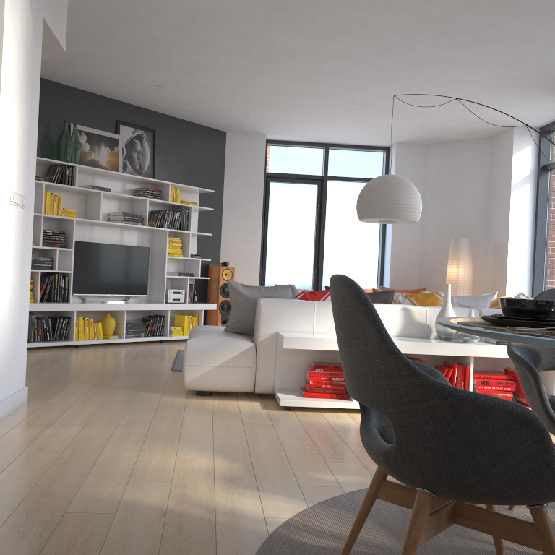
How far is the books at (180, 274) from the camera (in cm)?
861.0
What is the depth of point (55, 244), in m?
7.125
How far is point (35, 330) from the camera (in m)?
6.878
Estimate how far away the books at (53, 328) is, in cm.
710.0
